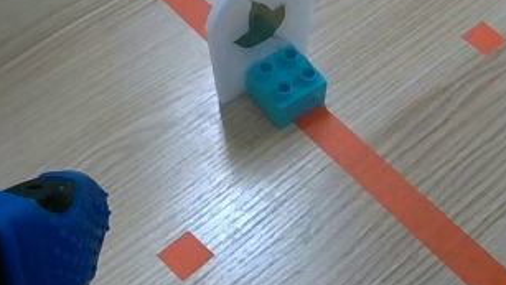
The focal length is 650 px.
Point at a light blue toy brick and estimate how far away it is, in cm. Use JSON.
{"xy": [284, 84], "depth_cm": 34.4}
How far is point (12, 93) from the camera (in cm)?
37.9
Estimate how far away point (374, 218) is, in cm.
32.5
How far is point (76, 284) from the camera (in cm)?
10.7
